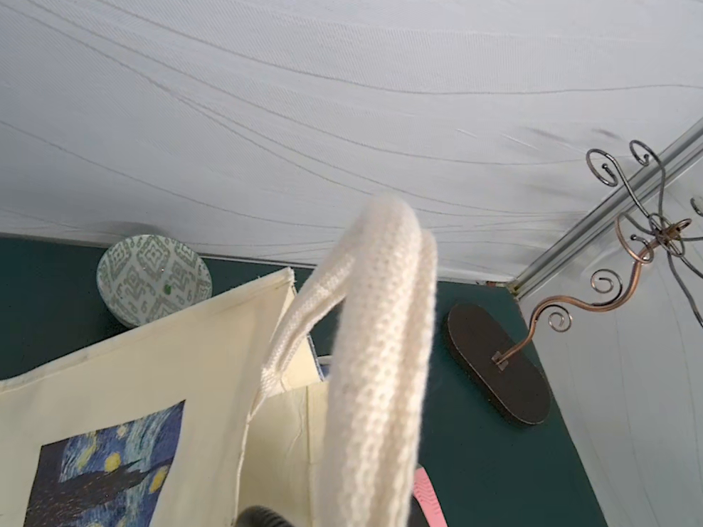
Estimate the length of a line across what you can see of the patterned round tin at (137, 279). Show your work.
Real size ≈ 11.4 cm
Edges: (100, 295), (198, 255)
Size in the image = √((198 − 100)² + (295 − 255)²) = 106 px
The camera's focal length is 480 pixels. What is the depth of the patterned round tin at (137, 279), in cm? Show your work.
Depth = focal length × real size / size in the image = 480 × 11.4 / 106 = 51.6 cm
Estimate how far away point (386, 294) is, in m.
0.079
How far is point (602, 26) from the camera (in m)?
0.504
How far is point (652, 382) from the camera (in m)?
0.746
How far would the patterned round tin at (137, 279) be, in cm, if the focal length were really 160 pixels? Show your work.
Depth = focal length × real size / size in the image = 160 × 11.4 / 106 = 17.2 cm
